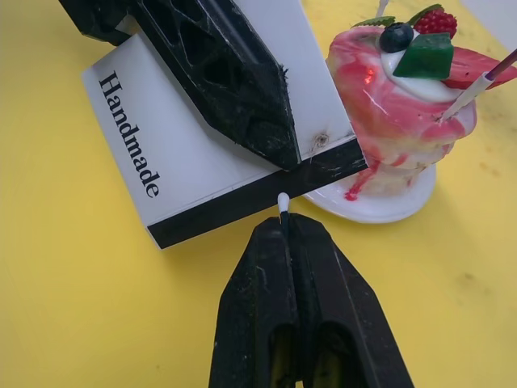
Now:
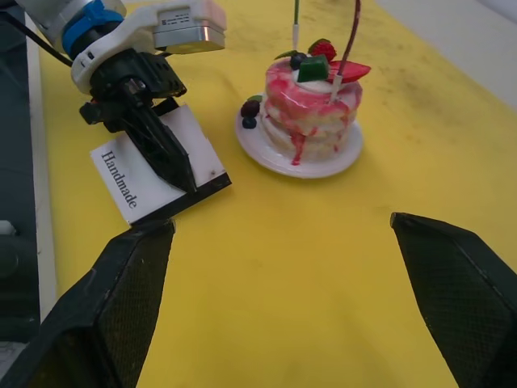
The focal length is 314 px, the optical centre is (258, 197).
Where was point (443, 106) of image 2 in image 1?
[510, 122]
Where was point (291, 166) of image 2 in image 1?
[343, 200]
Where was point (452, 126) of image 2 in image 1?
out of view
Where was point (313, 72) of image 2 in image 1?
[426, 63]
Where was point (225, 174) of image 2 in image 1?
moved
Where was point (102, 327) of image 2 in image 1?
on the gripper
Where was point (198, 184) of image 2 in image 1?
moved
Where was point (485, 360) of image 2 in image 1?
on the gripper
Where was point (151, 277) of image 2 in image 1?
on the gripper
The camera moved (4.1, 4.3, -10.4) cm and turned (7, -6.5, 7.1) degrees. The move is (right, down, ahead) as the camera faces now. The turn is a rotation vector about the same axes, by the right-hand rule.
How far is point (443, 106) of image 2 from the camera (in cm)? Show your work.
Match in image 1: (510, 122)
Lens distortion: too large to triangulate
Depth ≈ 38.5 cm
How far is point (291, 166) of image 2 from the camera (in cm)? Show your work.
Match in image 1: (343, 200)
Lens distortion: small
Without the rotation = (343, 200) rotated by (-7, 6.5, -7.1) degrees = (385, 226)
Shift in x = 385 − 291 = 94 px
Pixels from centre = 385 − 258 = 127 px
Depth = (focal length × move right − pixels from centre × move ahead) / shift = (314 × 4.1 − 127 × (-10.4)) / 94 = (1287.4 − (-1320.8)) / 94 = 2608.2 / 94 = 27.7 cm
